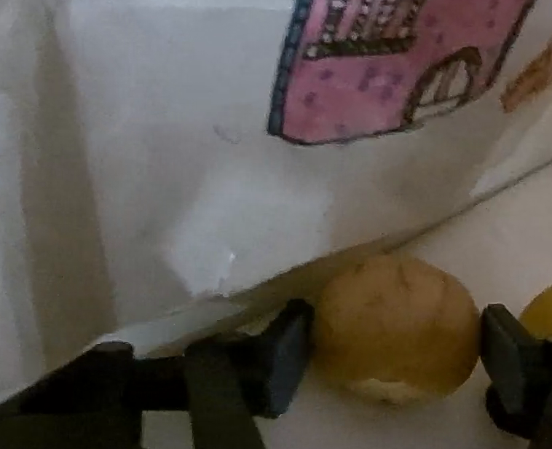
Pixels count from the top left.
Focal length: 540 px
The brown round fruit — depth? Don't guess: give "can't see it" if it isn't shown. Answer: 13.0cm
